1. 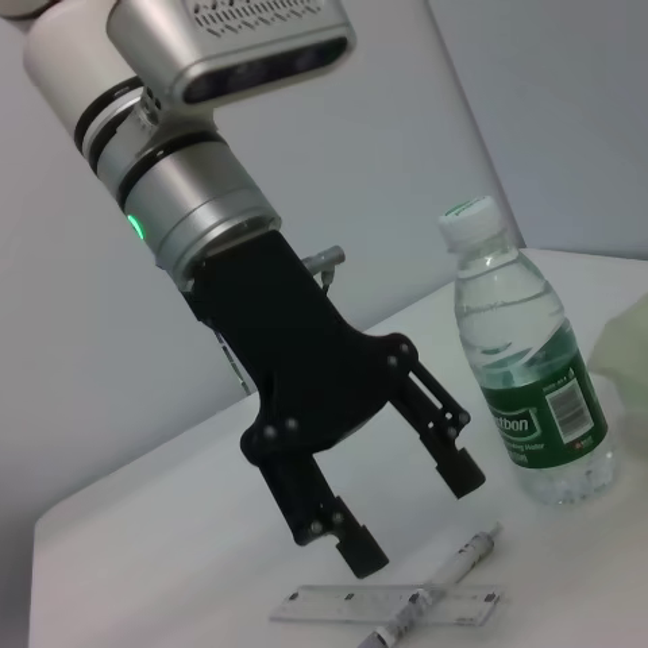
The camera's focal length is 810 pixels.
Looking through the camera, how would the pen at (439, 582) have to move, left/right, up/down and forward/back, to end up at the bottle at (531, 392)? right: 1.9 in, up: 4.0 in, forward: 0.0 in
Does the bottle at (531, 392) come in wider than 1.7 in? yes
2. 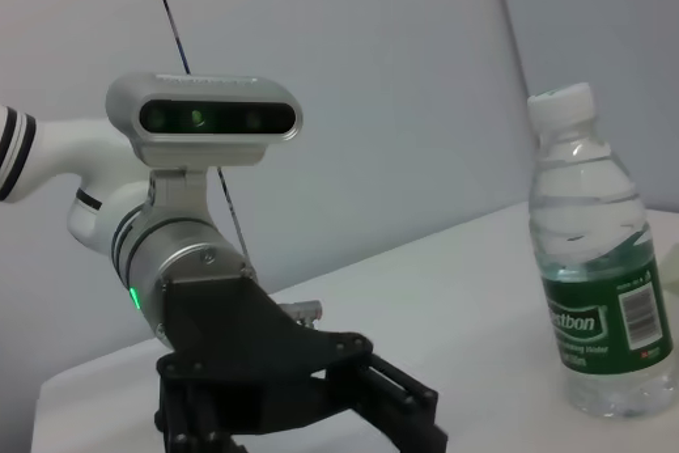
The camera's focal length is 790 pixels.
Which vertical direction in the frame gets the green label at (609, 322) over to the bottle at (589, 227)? up
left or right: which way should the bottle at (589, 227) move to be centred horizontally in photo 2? left
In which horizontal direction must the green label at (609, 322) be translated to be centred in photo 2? left
